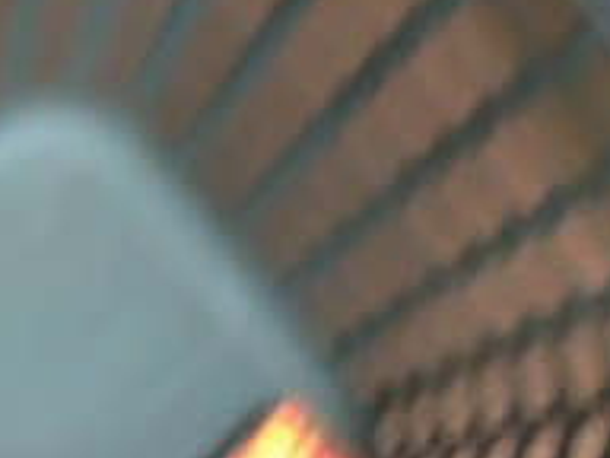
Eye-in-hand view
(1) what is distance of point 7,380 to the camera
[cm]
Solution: 39.8 cm or so.
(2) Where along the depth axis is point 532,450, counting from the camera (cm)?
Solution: Maybe 35.6 cm.
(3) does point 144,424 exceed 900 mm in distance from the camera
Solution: no
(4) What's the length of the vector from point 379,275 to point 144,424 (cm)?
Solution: roughly 11.2 cm
